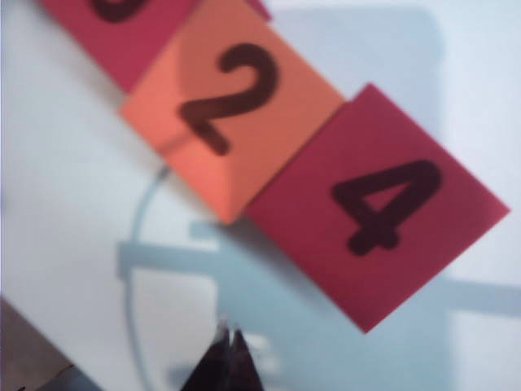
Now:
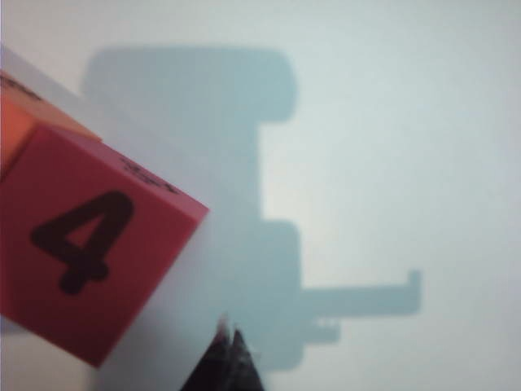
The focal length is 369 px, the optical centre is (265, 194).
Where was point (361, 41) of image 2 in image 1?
out of view
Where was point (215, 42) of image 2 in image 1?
out of view
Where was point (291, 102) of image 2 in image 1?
out of view
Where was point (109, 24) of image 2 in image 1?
out of view
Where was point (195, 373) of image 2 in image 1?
on the gripper
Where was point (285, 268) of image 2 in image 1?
out of view
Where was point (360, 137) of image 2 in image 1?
out of view
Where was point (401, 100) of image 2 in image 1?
out of view
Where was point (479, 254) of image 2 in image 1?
out of view
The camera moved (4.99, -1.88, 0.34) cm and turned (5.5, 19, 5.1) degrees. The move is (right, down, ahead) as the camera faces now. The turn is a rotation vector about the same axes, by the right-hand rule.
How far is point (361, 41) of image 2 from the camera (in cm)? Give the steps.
Same point in image 1: out of view, so can't triangulate
Estimated depth ≈ 15.5 cm
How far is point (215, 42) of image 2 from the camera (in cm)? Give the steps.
Same point in image 1: out of view, so can't triangulate
Estimated depth ≈ 15.0 cm
